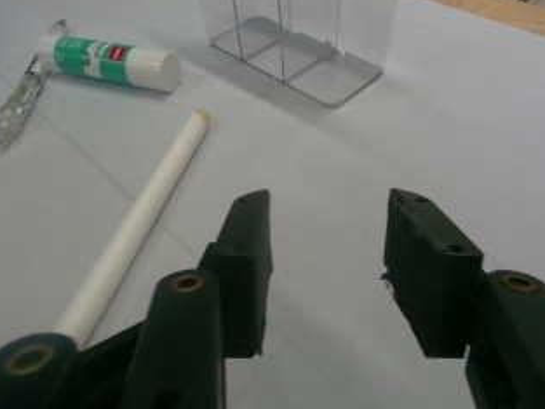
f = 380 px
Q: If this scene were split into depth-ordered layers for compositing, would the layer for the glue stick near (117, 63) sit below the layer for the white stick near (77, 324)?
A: yes
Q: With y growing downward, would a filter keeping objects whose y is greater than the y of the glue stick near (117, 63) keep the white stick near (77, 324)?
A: yes
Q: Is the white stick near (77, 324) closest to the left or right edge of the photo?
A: left
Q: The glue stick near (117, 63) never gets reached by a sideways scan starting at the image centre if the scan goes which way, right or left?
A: right
